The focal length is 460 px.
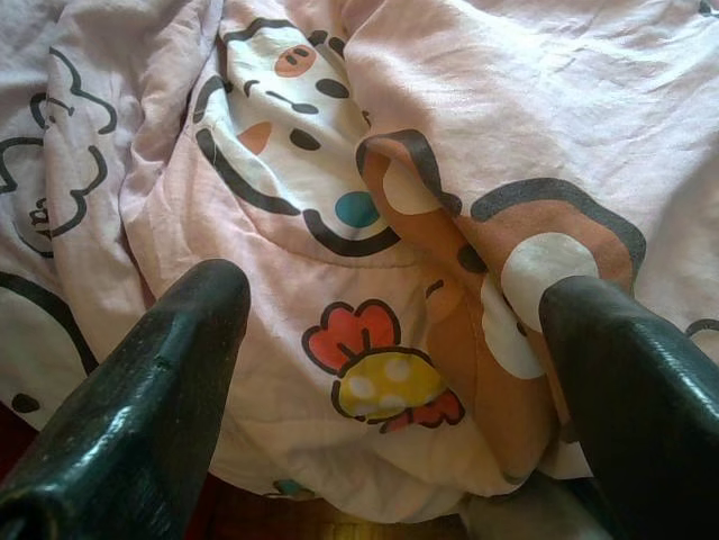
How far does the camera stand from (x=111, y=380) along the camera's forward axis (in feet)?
0.20

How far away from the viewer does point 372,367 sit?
0.25m

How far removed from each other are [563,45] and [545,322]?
203 mm

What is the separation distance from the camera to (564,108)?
0.21 meters

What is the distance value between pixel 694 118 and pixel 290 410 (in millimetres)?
259

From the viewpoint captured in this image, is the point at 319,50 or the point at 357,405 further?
the point at 319,50

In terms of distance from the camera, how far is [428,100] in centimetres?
21.0

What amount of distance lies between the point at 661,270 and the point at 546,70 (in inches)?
4.38

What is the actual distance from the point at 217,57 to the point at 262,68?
3.3 cm

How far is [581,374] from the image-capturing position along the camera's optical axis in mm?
85

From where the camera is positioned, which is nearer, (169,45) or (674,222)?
(674,222)

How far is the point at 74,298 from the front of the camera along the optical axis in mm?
263

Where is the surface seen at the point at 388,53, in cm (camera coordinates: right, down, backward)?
(1.7, -11.8, -24.4)

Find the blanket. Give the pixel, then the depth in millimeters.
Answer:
[451,136], 199 millimeters

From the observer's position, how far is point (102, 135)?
0.27 m

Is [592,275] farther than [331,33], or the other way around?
[331,33]

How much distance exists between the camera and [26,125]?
270mm

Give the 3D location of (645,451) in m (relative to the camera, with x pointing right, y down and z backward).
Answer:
(0.044, 0.027, -0.067)
